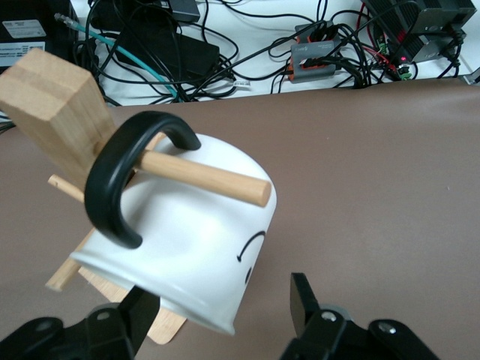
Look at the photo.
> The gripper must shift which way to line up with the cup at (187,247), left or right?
left
